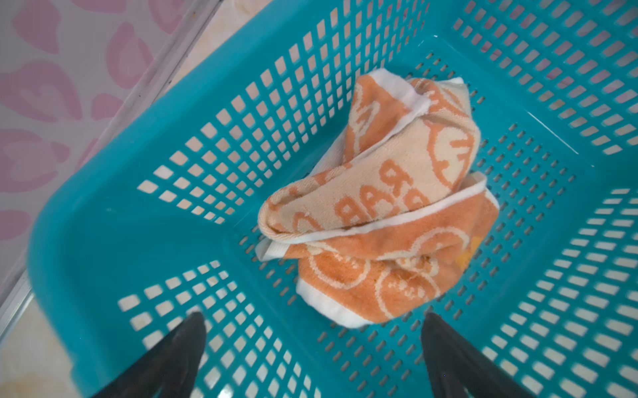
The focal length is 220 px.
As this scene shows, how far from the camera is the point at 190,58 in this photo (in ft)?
0.760

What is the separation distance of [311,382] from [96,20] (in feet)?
1.184

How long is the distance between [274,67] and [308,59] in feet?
0.096

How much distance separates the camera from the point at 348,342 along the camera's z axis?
17.9cm

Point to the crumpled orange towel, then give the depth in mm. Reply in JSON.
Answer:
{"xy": [379, 192], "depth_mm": 146}

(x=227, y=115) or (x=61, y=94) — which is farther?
(x=61, y=94)

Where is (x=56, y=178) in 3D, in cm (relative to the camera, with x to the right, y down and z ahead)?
(-28.2, -2.1, 24.6)

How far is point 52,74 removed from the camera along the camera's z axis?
0.679 feet

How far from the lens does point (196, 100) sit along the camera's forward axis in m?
0.107

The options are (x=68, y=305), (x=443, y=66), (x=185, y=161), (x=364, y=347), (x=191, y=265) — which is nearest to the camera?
(x=68, y=305)

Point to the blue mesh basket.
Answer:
(138, 221)

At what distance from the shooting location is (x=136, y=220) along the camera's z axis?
12.3 centimetres

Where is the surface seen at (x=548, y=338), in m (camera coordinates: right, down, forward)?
(0.149, 0.083, 0.140)

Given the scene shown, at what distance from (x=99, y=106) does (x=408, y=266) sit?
355 millimetres

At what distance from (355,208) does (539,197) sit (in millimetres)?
177

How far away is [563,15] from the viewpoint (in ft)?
0.518

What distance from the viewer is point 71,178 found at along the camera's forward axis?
0.100 m

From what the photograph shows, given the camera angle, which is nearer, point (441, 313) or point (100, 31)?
point (441, 313)

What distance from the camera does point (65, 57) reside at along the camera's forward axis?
0.690ft
